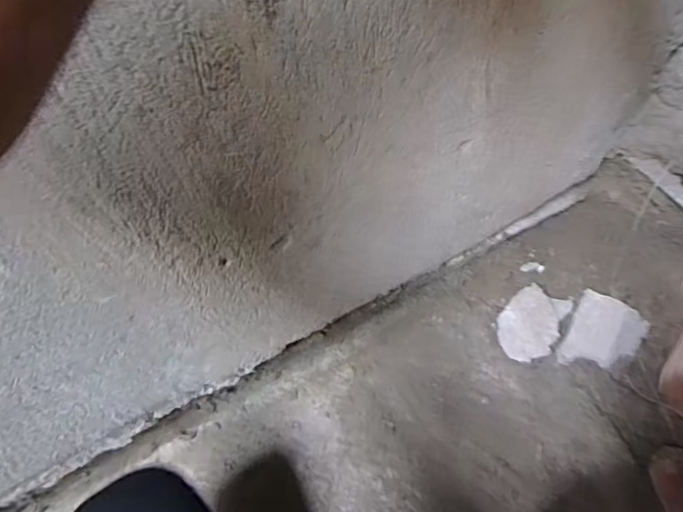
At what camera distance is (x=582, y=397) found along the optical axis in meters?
0.77

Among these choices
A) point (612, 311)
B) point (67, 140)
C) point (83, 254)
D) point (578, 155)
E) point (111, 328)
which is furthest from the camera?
point (612, 311)

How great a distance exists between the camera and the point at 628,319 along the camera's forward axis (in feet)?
2.58

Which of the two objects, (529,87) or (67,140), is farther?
(529,87)

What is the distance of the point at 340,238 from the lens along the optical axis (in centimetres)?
58.3

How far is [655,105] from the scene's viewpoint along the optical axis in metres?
0.69

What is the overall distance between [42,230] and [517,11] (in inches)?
15.85

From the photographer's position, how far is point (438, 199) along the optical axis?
613 mm

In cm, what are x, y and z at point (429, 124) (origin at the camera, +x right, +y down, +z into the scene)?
(8.5, -12.6, 48.5)

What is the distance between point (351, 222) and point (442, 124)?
0.480 ft

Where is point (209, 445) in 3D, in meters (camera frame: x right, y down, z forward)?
(-0.207, 0.300, 0.871)

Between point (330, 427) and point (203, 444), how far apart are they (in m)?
0.21

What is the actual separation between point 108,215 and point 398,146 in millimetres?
257

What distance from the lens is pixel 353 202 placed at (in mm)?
540

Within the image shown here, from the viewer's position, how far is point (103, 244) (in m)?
0.41

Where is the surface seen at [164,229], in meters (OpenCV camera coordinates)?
(-0.142, -0.023, 0.430)

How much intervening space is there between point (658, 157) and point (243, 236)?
2.065 feet

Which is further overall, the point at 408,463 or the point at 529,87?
the point at 408,463

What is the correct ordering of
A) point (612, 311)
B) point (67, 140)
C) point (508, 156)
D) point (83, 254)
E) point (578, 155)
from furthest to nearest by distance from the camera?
point (612, 311), point (578, 155), point (508, 156), point (83, 254), point (67, 140)

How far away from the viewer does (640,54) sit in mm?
564

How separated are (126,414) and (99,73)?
1.611 ft

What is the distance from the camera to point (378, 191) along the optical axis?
543mm

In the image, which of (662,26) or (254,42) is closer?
(254,42)
